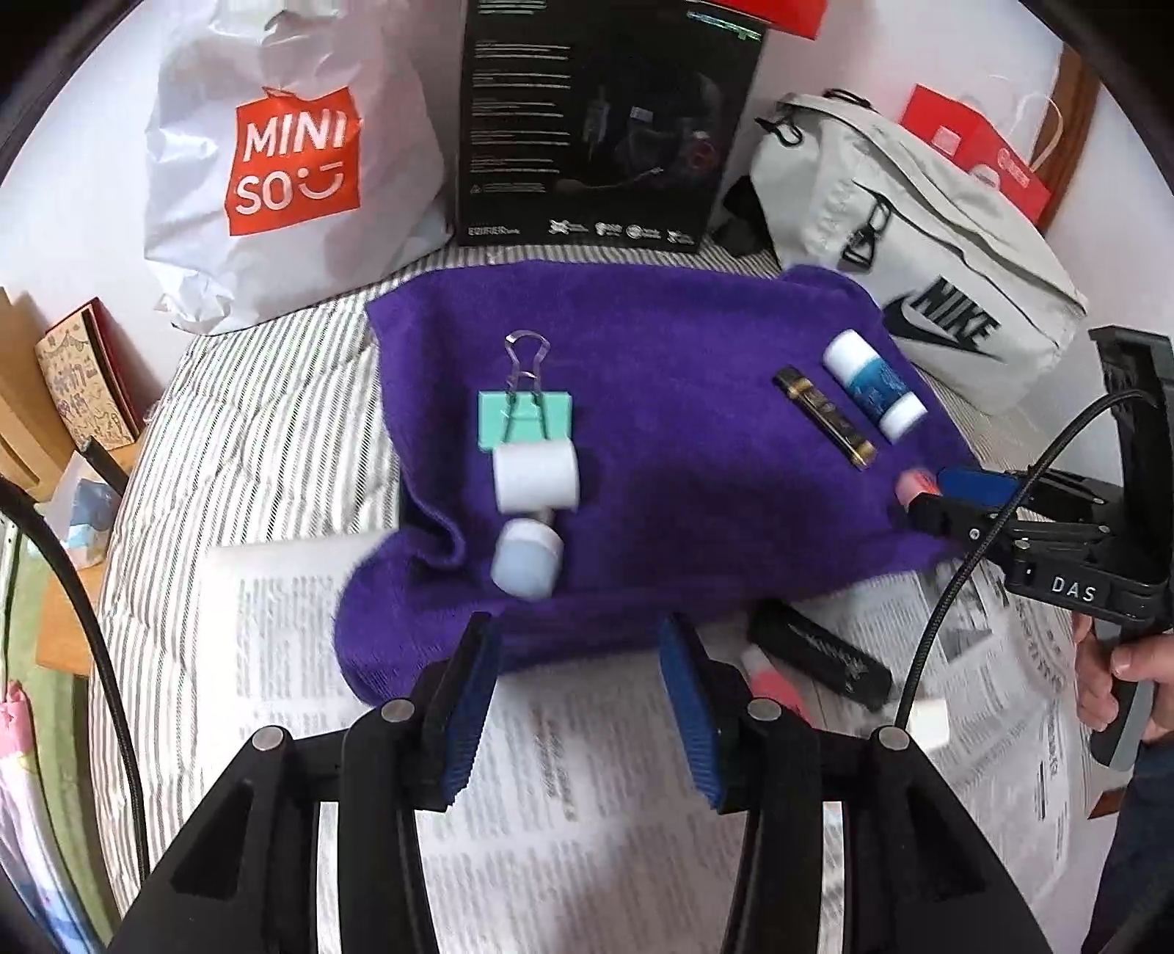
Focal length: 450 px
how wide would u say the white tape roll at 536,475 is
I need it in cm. 3.3 centimeters
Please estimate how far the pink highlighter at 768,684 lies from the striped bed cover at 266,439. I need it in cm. 27.3 centimeters
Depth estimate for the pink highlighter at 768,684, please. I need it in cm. 16.0 centimeters
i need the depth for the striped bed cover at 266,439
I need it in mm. 202 millimeters
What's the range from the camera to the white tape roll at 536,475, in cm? 17.3 centimeters
